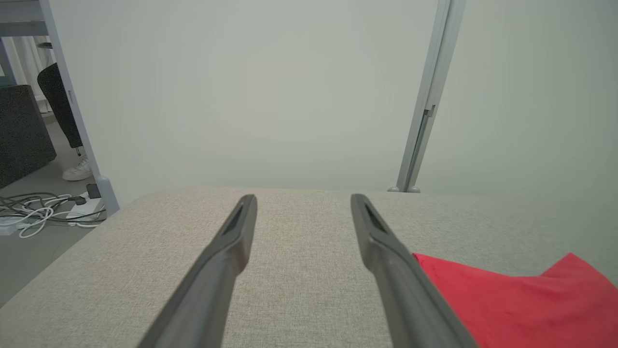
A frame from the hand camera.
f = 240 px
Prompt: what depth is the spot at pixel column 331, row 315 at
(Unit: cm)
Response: Approximately 22.2 cm.

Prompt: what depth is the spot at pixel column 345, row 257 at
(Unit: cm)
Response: Approximately 28.9 cm.

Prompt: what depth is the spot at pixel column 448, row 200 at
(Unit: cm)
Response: Approximately 45.6 cm.

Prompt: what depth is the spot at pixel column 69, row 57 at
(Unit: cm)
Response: Approximately 59.6 cm.

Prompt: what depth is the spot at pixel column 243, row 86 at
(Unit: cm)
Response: Approximately 65.2 cm.

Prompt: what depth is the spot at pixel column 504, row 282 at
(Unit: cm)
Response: Approximately 21.9 cm.

